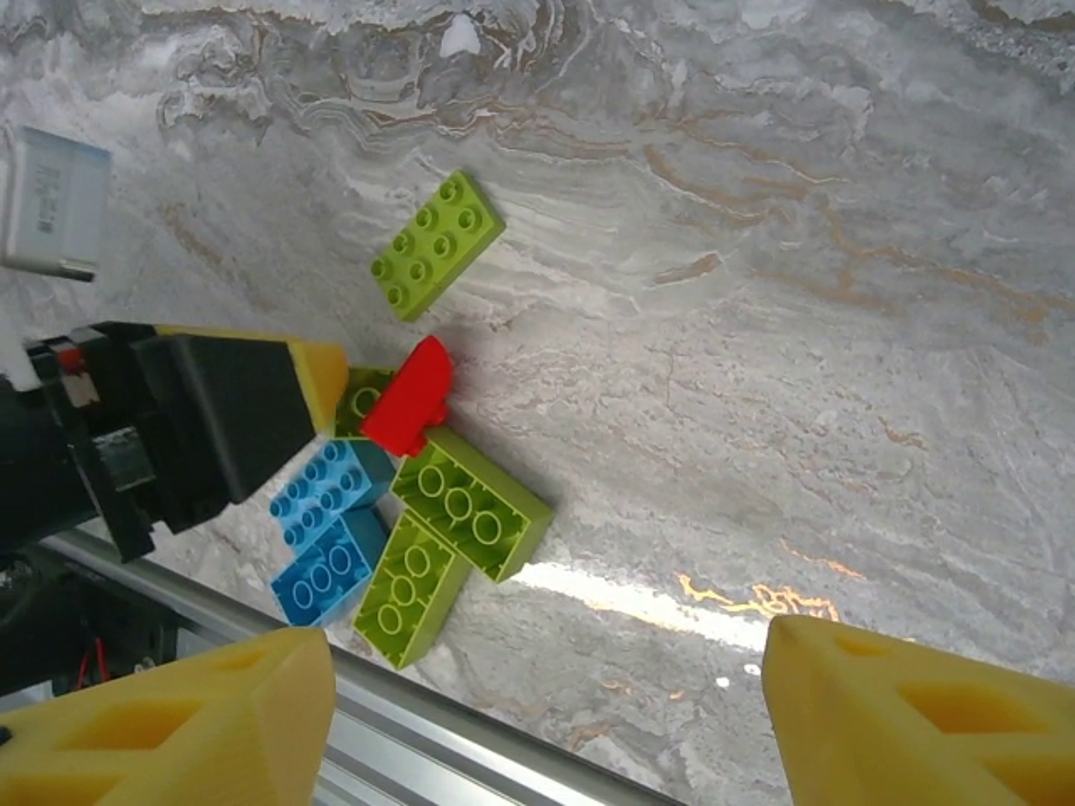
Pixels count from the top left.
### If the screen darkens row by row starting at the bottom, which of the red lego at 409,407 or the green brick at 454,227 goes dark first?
the red lego

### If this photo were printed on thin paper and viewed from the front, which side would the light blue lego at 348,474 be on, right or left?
left

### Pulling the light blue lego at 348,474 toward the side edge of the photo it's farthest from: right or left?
right

